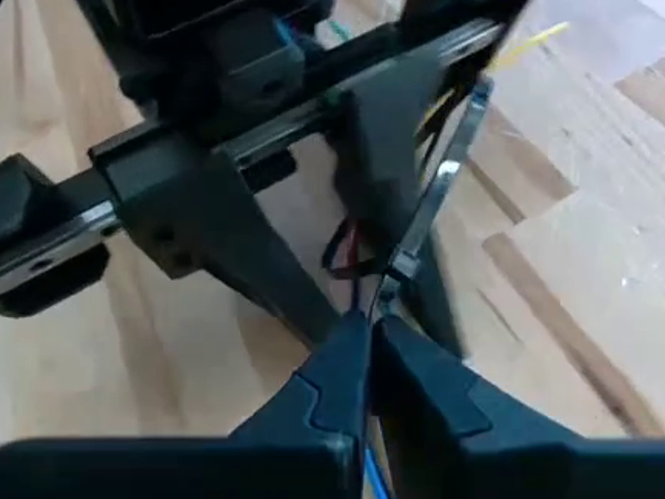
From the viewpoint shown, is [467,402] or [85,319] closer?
[467,402]

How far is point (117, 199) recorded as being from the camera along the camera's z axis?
11.7 cm

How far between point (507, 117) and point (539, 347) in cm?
9.8

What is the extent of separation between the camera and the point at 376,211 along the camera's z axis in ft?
0.458

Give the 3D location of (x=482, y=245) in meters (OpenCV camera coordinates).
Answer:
(0.054, -0.001, 0.180)

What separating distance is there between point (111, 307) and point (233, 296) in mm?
51

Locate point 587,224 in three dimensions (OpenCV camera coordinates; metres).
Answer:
(0.090, -0.009, 0.177)

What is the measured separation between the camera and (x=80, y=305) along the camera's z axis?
0.199m

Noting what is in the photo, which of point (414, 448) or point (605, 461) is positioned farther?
point (414, 448)

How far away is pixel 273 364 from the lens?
17.2 centimetres

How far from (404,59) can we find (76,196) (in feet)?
0.309

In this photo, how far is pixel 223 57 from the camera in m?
0.121

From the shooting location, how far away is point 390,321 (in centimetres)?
9.8

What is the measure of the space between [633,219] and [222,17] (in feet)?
0.490

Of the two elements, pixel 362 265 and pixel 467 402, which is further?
pixel 362 265

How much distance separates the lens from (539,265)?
172 mm

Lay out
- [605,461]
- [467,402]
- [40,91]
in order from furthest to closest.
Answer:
[40,91] > [467,402] > [605,461]

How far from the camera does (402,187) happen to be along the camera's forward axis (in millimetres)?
137

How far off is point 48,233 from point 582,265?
16.3cm

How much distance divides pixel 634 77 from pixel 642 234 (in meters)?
0.076

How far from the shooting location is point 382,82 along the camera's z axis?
13.0 centimetres

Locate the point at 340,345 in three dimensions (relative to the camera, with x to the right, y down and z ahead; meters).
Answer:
(0.001, 0.016, 0.085)

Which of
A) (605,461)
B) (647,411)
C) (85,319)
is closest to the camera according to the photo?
(605,461)
